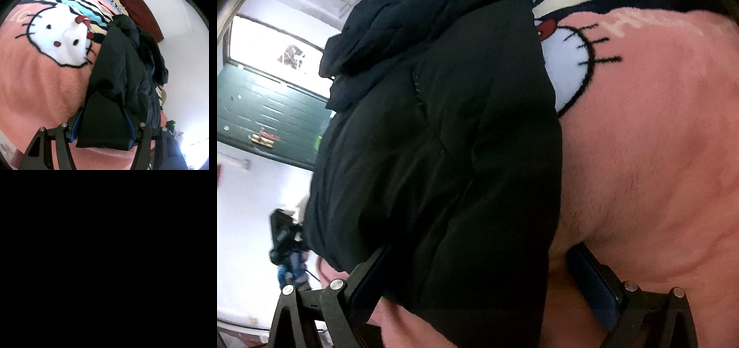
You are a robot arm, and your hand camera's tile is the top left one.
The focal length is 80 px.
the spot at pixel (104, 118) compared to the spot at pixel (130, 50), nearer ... spot at pixel (104, 118)
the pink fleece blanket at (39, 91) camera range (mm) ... 77
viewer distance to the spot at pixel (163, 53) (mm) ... 1251
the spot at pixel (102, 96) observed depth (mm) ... 112
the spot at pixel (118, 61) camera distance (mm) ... 126
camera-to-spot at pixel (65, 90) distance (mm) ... 99
